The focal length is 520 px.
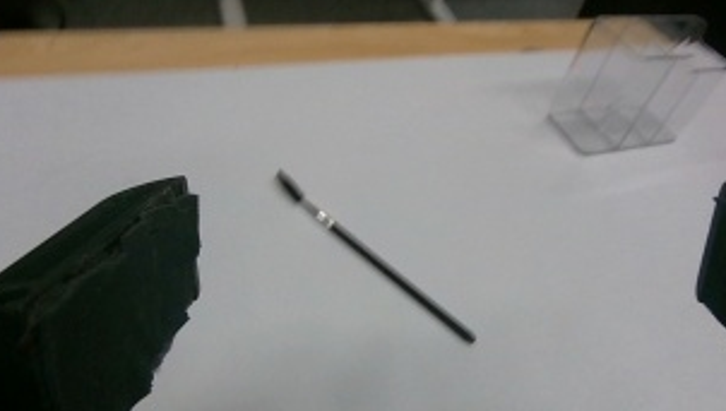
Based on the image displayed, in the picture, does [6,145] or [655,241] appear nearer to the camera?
[6,145]

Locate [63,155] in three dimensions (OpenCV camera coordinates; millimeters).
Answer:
(-197, -34, 357)

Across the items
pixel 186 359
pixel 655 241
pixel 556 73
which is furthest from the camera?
pixel 556 73

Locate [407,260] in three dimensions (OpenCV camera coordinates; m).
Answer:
(0.029, 0.036, 0.341)

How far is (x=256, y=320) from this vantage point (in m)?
0.297

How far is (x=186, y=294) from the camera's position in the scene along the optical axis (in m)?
0.088

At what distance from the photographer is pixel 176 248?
85 millimetres

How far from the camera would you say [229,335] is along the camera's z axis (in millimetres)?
289

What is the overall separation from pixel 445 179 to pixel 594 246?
0.121 m

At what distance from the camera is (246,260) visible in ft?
1.059

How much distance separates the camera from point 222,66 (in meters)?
0.483

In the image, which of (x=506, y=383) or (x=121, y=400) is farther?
(x=506, y=383)

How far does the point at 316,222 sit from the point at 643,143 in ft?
1.052

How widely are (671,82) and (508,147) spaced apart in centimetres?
14.3

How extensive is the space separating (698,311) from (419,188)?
0.213 m

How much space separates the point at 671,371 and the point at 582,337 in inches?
2.28

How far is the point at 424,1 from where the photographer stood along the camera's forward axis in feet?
6.615

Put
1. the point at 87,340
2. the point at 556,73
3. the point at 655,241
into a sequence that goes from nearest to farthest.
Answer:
1. the point at 87,340
2. the point at 655,241
3. the point at 556,73

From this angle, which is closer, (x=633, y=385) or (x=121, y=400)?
(x=121, y=400)

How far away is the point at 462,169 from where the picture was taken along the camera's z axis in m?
0.410

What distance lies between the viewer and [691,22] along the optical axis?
0.441 metres

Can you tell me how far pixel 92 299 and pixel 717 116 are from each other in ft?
2.084

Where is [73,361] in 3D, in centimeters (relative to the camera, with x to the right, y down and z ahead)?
(-3.3, 1.8, 6.2)
